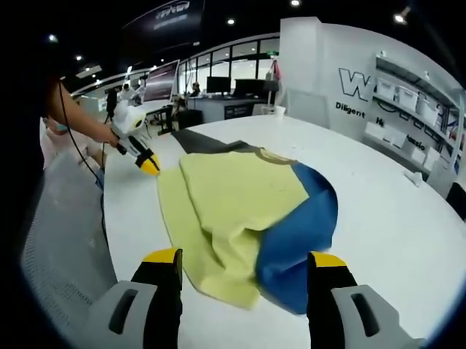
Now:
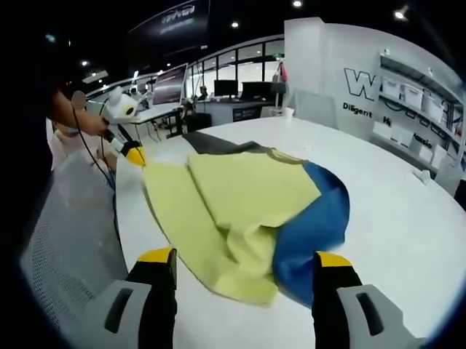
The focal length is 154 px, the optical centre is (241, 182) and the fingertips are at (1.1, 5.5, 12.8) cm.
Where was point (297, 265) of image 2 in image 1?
[280, 270]
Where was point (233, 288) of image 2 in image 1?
[217, 291]
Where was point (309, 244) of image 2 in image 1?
[294, 248]
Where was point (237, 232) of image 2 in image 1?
[221, 235]
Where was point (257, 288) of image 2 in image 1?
[240, 291]
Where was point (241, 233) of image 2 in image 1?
[225, 236]
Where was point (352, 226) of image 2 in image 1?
[341, 229]
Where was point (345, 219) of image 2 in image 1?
[333, 223]
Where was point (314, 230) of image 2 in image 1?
[300, 233]
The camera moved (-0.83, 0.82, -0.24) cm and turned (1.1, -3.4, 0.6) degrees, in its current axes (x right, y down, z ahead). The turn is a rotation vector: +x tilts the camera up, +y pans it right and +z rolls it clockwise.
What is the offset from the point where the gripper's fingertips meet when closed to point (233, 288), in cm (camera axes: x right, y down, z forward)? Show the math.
Same point in image 1: (217, 291)
Lens distortion: too large to triangulate
Depth by eye ≈ 14.6 cm
Right of the camera ≈ -0.9 cm
Down from the camera ≈ 12.2 cm
Offset = (right, down, depth) − fingertips = (-0.9, 12.2, 14.6) − (1.1, 5.5, 12.8) = (-2.0, 6.7, 1.8) cm
Between the fingers? no
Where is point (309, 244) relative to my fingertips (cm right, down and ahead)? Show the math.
Same point in image 1: (294, 248)
Lens distortion: too large to triangulate
Depth by eye ≈ 18.1 cm
Right of the camera ≈ 9.1 cm
Down from the camera ≈ 8.4 cm
Offset = (right, down, depth) − fingertips = (9.1, 8.4, 18.1) − (1.1, 5.5, 12.8) = (8.0, 2.9, 5.3) cm
Between the fingers? no
